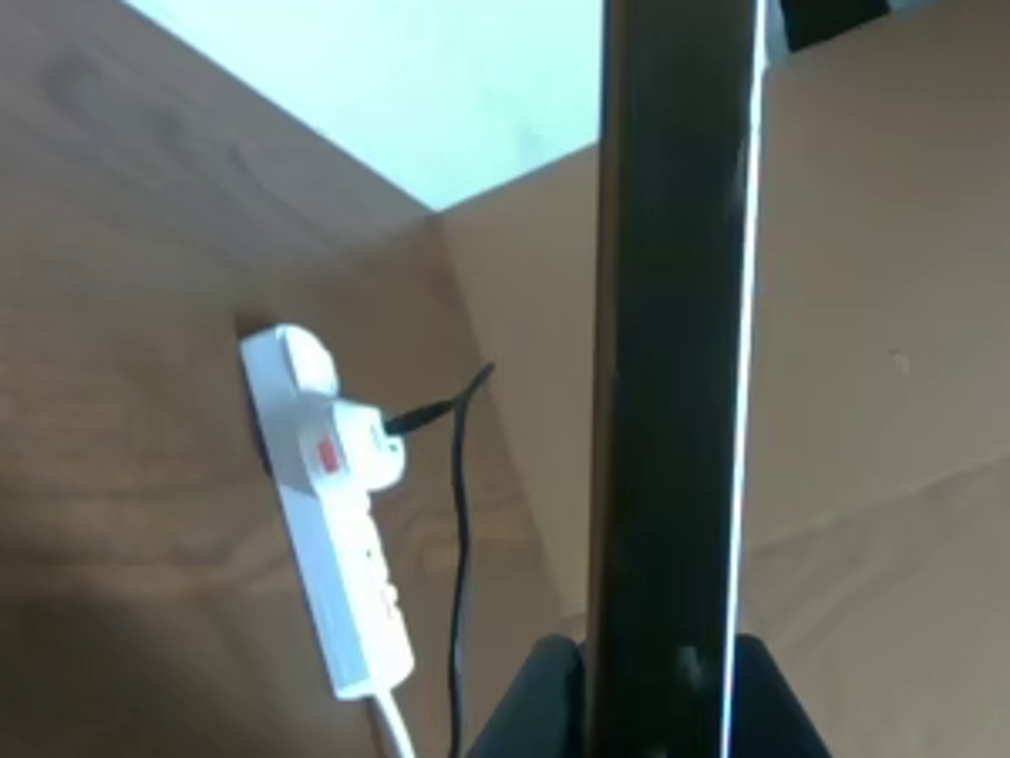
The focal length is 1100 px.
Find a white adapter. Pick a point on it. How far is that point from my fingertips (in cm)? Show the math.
Where the fingertips would meet: at (637, 699), depth ≈ 9.5 cm
White adapter: at (338, 459), depth ≈ 56.8 cm
Ahead = object depth − fingertip depth = 56.8 − 9.5 = 47.3 cm
Right of the fingertips ≈ -16.0 cm
Down from the fingertips ≈ 4.3 cm
Total distance = √(ahead² + right² + down²) = √(47.3² + (-16.0)² + 4.3²) = 50.1 cm
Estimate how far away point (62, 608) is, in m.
0.406
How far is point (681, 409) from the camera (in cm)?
7.1
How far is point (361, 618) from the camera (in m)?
0.576
